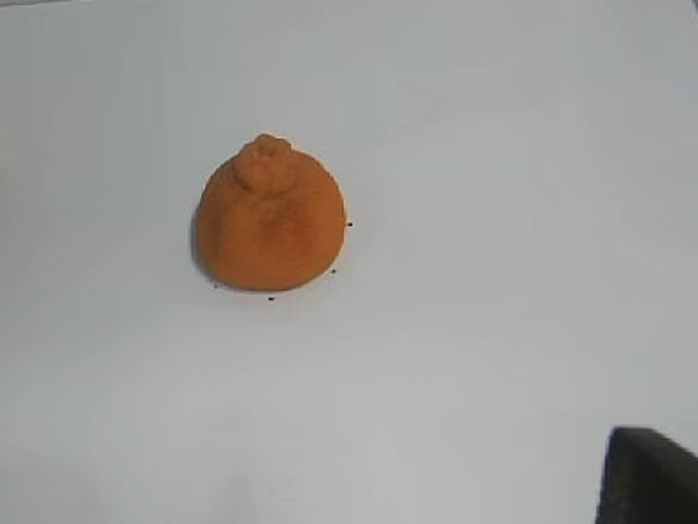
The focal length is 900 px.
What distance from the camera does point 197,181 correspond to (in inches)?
21.29

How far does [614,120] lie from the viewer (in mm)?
558

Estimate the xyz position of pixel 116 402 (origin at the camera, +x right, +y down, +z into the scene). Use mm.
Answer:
(-113, 68, 431)

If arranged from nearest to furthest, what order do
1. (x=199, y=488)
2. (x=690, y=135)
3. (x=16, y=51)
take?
(x=199, y=488)
(x=690, y=135)
(x=16, y=51)

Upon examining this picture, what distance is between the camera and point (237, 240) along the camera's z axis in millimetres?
460

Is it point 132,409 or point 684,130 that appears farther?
point 684,130

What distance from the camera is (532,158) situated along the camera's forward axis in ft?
1.765

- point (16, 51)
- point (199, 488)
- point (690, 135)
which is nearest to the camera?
point (199, 488)

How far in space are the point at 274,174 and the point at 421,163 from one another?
11.8 cm

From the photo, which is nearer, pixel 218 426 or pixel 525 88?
pixel 218 426

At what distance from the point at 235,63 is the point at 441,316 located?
267 mm

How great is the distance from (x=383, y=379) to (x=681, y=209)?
196mm

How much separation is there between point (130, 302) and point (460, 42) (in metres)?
0.299

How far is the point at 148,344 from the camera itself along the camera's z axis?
1.494 feet

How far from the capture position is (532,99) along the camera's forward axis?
57.8cm

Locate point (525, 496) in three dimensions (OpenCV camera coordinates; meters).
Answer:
(0.074, 0.099, 0.389)

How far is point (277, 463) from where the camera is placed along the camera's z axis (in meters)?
0.404

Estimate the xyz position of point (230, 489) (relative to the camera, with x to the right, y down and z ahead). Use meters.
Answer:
(-0.052, 0.101, 0.396)

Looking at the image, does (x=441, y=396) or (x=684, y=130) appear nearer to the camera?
(x=441, y=396)

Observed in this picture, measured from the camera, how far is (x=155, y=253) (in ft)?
1.641

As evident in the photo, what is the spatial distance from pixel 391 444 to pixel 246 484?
67 millimetres

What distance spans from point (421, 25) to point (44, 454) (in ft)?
1.301

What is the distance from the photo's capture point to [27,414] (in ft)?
1.408
